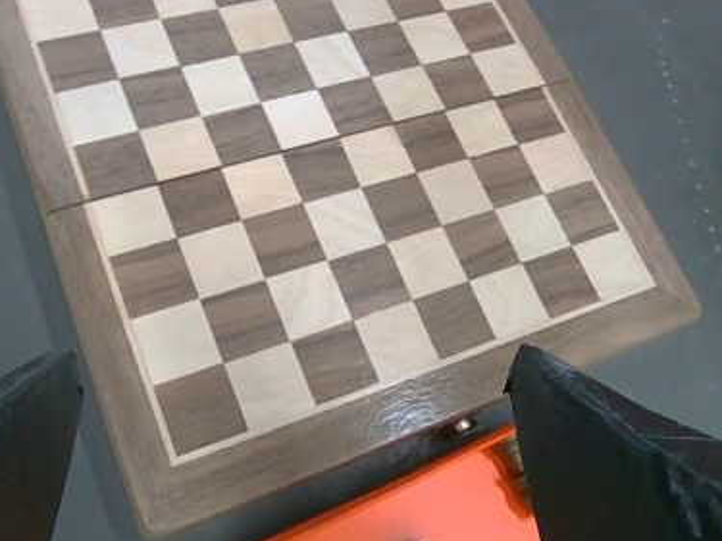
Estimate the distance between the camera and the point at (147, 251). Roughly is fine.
32cm
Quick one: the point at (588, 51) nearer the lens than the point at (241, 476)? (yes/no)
no
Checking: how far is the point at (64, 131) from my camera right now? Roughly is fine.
33cm
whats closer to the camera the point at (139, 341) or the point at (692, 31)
the point at (139, 341)
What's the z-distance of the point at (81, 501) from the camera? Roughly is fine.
30cm
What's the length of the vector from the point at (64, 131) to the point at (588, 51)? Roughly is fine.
31cm
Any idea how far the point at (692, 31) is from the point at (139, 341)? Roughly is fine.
41cm
